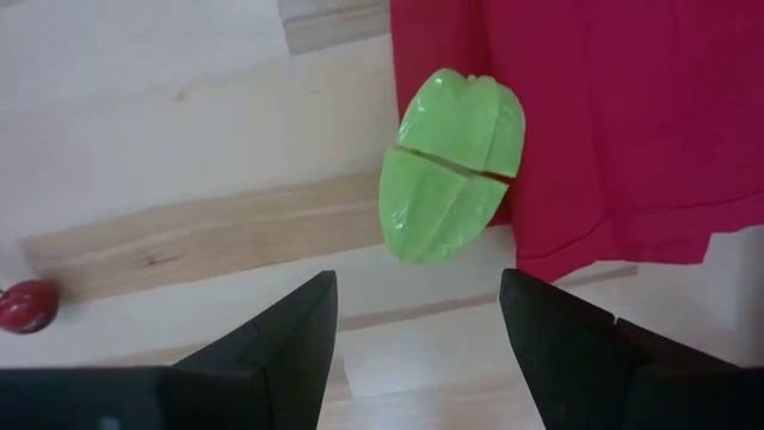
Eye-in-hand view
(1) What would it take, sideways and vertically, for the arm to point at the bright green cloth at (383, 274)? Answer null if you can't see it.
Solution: null
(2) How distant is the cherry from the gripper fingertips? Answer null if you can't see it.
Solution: 18.7 cm
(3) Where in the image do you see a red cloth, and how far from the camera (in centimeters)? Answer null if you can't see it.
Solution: (597, 120), 15.1 cm
